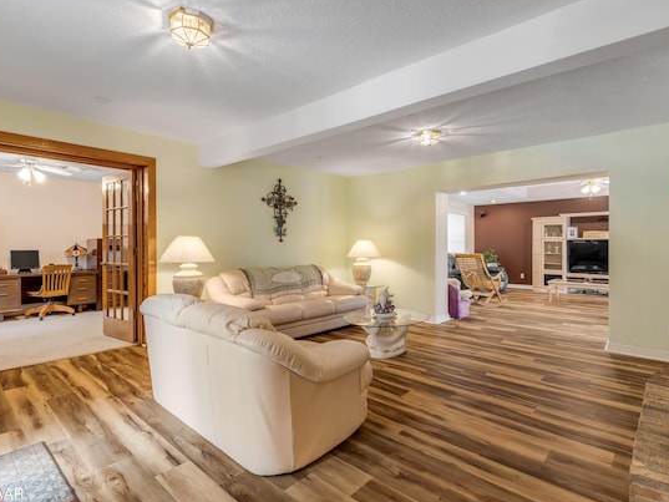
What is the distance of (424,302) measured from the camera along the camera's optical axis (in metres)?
5.75

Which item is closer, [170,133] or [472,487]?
[472,487]

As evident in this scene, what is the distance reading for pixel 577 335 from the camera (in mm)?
4860

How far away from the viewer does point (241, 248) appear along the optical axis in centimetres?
519

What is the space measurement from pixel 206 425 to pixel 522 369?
9.68 ft

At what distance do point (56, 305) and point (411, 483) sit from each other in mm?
6517

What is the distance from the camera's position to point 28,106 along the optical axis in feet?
10.9

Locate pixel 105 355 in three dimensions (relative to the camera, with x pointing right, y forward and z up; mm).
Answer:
(-2538, 3870, -1157)

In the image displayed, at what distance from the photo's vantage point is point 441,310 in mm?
5701

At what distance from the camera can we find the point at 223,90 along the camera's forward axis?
300cm

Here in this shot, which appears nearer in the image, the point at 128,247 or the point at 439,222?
the point at 128,247

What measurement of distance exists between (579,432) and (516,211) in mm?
8853

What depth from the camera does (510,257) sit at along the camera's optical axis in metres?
10.2

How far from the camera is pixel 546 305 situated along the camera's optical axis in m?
7.20

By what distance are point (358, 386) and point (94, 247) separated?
6829 mm

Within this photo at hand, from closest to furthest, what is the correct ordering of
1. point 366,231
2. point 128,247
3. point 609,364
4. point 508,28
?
point 508,28 < point 609,364 < point 128,247 < point 366,231

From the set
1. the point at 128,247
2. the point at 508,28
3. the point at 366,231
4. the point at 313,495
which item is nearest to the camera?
the point at 313,495

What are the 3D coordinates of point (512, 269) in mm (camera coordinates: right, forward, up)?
(4945, 10210, -523)

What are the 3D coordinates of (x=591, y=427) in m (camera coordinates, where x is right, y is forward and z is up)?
(1.68, 2.43, -1.16)

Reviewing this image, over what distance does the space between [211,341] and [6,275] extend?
227 inches

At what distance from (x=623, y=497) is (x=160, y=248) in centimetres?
445

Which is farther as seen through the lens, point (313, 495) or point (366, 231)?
point (366, 231)

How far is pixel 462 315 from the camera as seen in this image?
5959 millimetres
